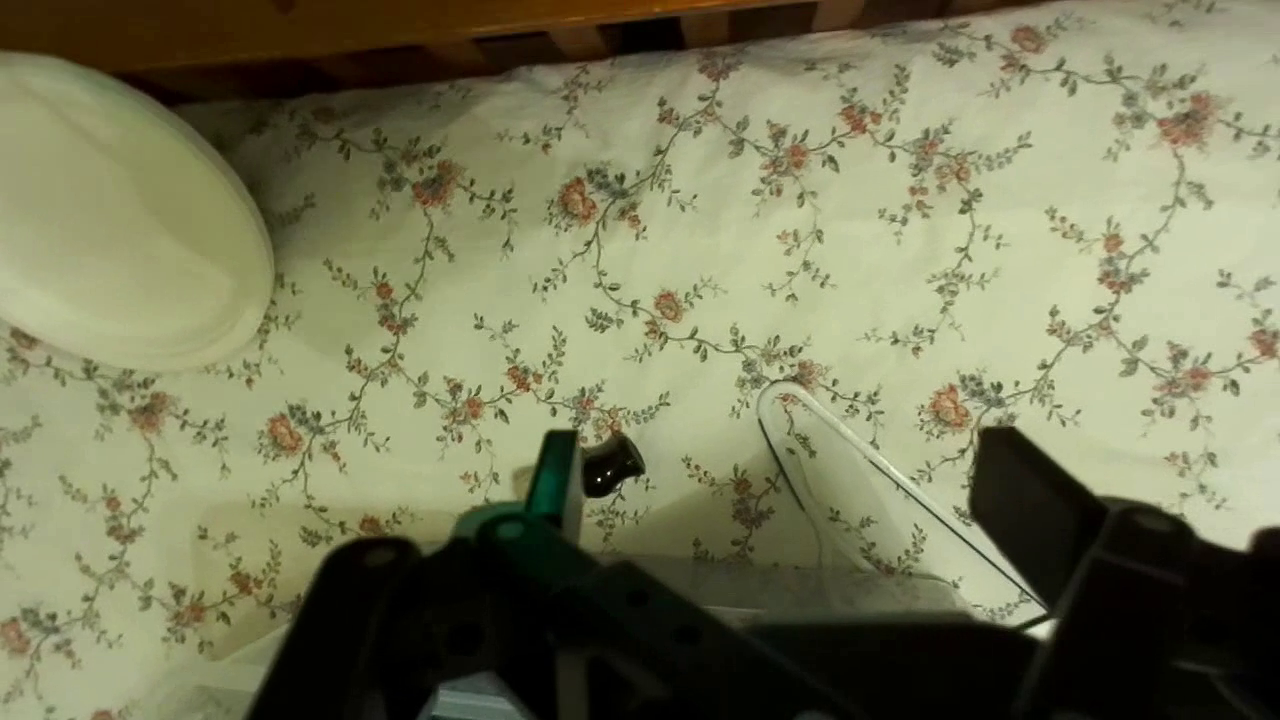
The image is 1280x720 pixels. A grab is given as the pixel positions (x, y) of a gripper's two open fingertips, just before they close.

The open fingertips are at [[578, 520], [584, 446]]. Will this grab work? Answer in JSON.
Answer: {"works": false, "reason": "misses"}

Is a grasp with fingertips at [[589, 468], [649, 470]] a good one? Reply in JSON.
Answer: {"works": true}

